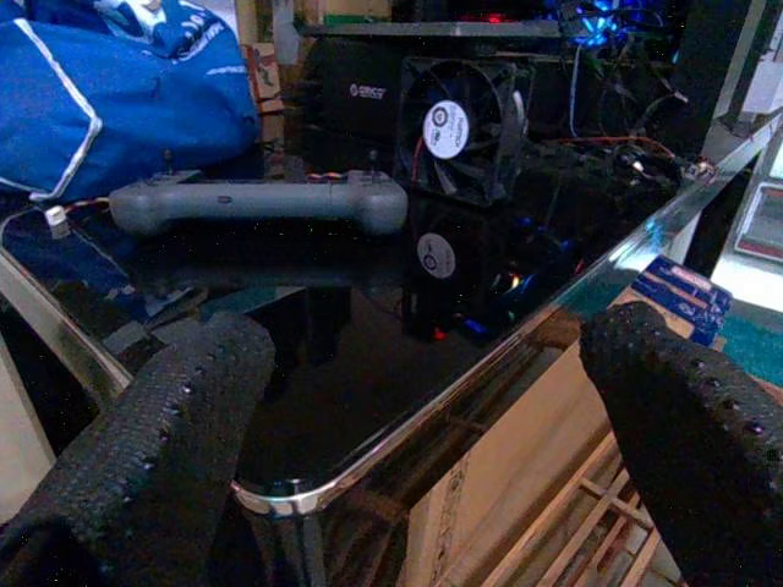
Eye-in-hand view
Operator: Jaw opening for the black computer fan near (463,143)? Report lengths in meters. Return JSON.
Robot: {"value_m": 0.112}
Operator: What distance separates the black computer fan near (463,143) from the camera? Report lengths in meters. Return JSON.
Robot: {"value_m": 0.421}
